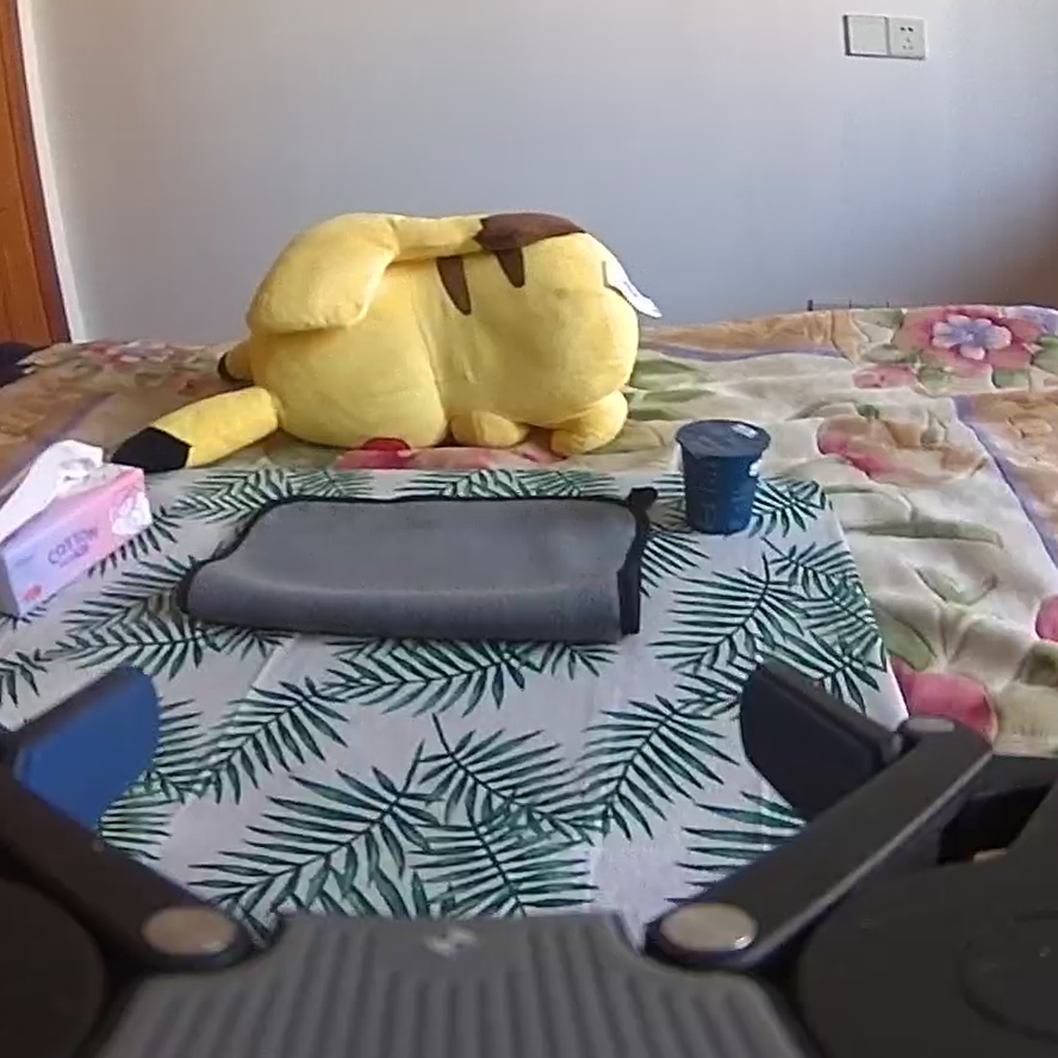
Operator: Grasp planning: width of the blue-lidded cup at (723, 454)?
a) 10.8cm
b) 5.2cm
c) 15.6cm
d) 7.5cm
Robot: b)
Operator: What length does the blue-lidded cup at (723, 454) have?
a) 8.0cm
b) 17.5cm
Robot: a)
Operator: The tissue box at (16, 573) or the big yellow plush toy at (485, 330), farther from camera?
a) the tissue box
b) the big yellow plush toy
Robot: b)
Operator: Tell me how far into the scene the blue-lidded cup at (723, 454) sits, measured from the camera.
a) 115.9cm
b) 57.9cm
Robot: b)
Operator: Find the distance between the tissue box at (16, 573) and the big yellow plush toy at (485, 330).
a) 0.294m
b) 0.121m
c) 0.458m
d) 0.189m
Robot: c)
